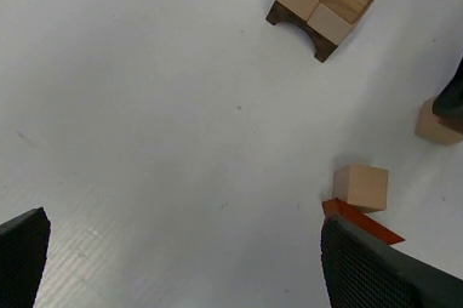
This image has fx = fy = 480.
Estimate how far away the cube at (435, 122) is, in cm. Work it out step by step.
Physical size ≈ 4.0 cm
Endpoints: (418, 111), (462, 140)
Apparent size = sqrt((462 - 418)^2 + (140 - 111)^2) = 53 px
Distance from the camera = focal length * physical size / apparent size = 480 * 4.0 / 53 = 36.2 cm
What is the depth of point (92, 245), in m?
0.334
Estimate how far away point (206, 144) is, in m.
0.359
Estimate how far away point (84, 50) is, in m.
0.362
